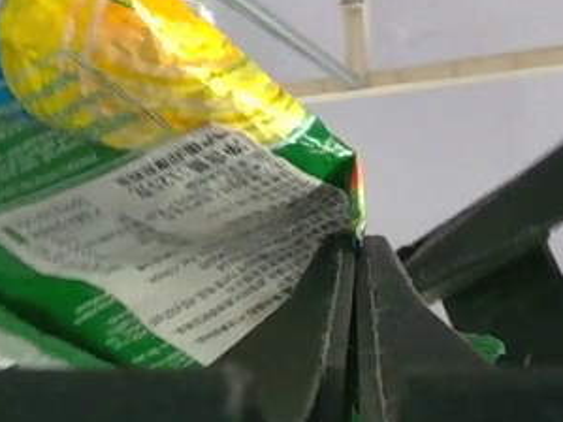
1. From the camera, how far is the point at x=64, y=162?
13.2 cm.
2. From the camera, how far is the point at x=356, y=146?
81.0 cm.
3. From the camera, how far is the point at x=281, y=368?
8.5 cm.
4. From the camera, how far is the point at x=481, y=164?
76.6 cm.
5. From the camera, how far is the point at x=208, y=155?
12.8 cm.
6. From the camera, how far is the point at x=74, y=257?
14.7 cm.
